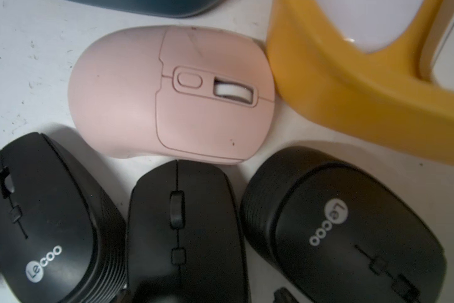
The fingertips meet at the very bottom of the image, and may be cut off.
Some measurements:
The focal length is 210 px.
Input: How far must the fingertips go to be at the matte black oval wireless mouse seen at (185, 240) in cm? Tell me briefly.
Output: Something like 2.6 centimetres.
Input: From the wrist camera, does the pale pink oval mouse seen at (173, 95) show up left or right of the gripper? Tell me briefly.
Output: Left, judging by the image.
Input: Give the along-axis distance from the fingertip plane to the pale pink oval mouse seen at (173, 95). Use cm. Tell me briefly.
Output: Roughly 3.1 centimetres.
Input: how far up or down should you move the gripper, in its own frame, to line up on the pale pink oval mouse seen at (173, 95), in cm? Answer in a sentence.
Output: Move 7.8 centimetres up.
